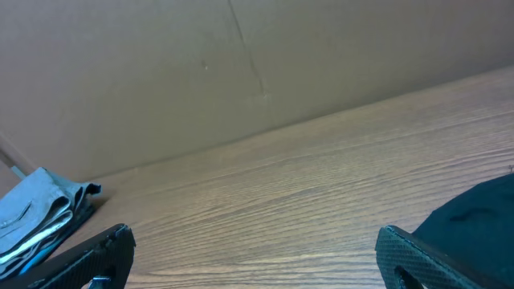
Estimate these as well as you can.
**Tell me the sideways distance I'd have to cover to line up with the black fabric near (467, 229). Give it in meters.**
right: 0.205

**How much more forward travel do the fingers need to be level with the black fabric? Give it in meters. Digits only.**
0.122

